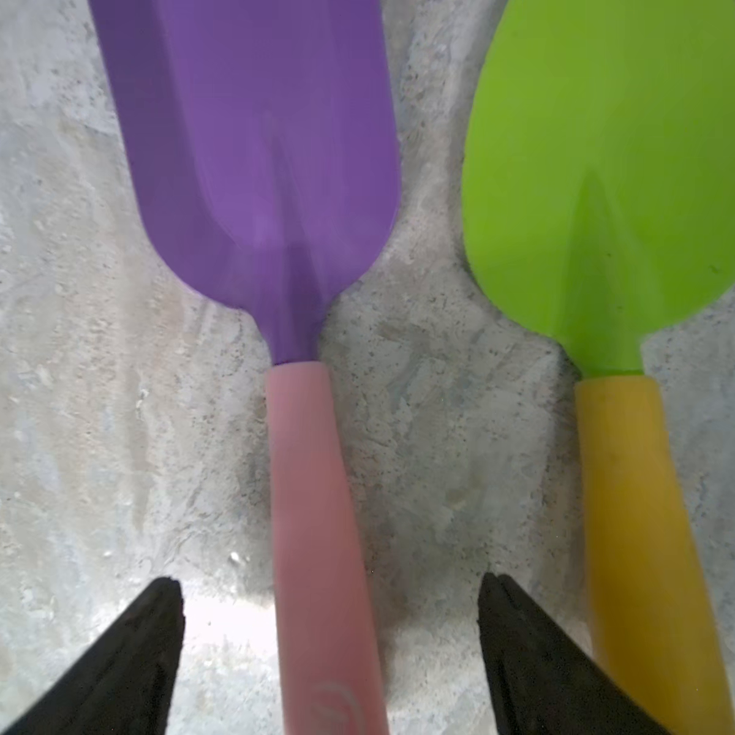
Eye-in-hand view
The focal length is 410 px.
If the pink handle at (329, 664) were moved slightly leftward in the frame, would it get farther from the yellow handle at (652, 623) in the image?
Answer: yes
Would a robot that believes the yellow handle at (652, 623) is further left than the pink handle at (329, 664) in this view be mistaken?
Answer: yes
